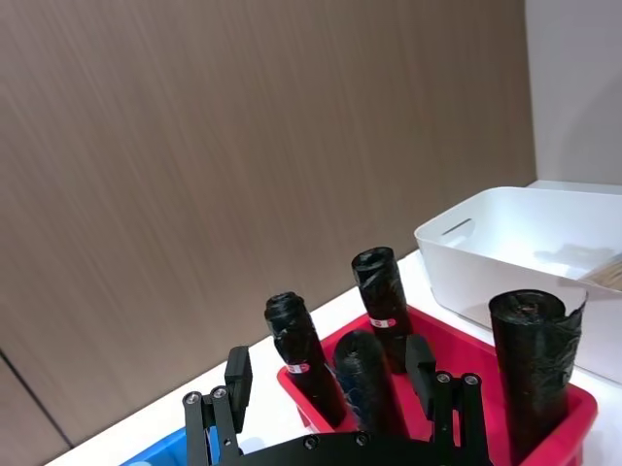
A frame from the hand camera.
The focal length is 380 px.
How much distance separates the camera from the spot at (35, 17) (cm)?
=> 40.8
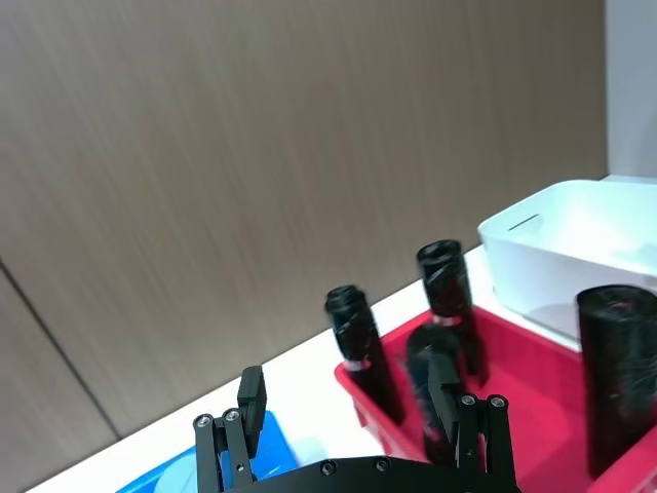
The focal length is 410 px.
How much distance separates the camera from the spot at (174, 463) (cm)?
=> 34.4
